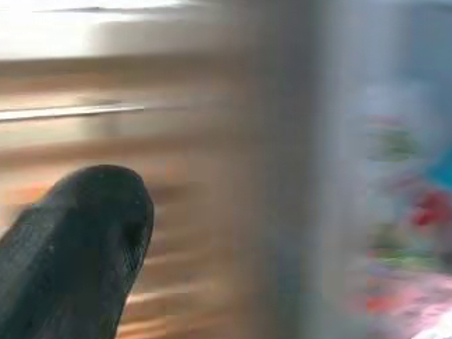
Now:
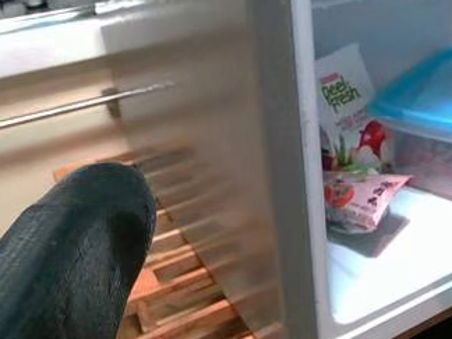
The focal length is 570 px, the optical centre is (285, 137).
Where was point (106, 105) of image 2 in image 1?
[98, 117]
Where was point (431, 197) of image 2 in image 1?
out of view
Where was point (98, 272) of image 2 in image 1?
on the gripper
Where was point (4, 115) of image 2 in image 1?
out of view
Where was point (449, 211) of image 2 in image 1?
out of view
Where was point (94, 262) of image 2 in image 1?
on the gripper
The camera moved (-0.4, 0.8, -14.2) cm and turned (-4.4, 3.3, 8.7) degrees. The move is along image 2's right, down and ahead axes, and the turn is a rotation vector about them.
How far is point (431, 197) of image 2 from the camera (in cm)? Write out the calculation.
Match in image 1: out of view, so can't triangulate
Estimated depth ≈ 49.5 cm
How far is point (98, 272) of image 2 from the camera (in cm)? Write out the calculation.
Match in image 1: it moves with the camera, so can't triangulate
Estimated depth ≈ 7.7 cm
